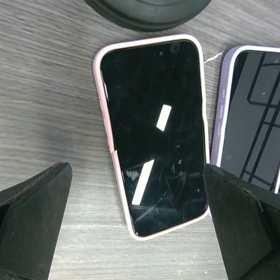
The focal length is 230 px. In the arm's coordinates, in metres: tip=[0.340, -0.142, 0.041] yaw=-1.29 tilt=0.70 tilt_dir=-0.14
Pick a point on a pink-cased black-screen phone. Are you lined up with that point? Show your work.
Pink-cased black-screen phone: pixel (153, 129)
Spot straight below the gripper: (128, 160)
Error right in the picture: about 0.019 m
Error up in the picture: about 0.022 m
Picture right, in the arm's axes = (cos(yaw), sin(yaw)) = (cos(-1.29), sin(-1.29)) = (0.277, -0.961)
Picture up, in the arm's axes = (-sin(yaw), cos(yaw)) = (0.961, 0.277)
Move = error right * picture right + error up * picture up = 0.019 * (0.277, -0.961) + 0.022 * (0.961, 0.277) = (0.026, -0.012) m
New position = tip + move = (0.340, -0.142) + (0.026, -0.012) = (0.366, -0.154) m
Length of the move = sqrt(0.026^2 + (-0.012)^2) = 0.029 m
Lined up (within 0.02 m)? 0.029 >= 0.02, so no
